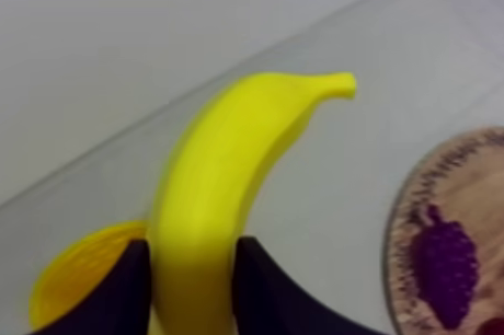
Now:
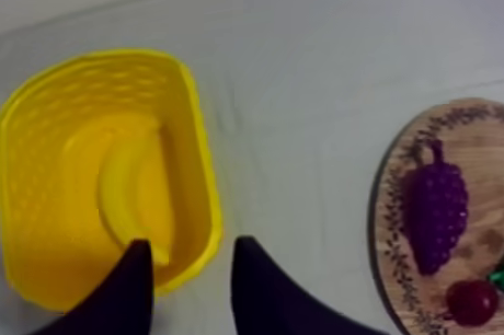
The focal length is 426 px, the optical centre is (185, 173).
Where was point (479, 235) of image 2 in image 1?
[497, 271]
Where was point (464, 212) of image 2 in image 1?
[473, 263]
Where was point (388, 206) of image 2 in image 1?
[400, 278]
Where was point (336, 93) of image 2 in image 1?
[327, 181]
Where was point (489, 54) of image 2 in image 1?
[468, 74]
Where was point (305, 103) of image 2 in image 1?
[299, 202]
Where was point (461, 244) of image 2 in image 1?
[480, 288]
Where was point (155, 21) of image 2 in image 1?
[136, 158]
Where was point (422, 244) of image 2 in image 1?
[440, 305]
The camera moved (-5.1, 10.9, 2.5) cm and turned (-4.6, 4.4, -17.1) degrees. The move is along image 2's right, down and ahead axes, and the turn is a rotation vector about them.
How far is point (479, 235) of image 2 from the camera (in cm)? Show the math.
Same point in image 1: (497, 271)
Lens distortion: too large to triangulate
Depth ≈ 40.4 cm
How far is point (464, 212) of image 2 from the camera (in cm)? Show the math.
Same point in image 1: (473, 263)
Lens distortion: too large to triangulate
Depth ≈ 37.7 cm
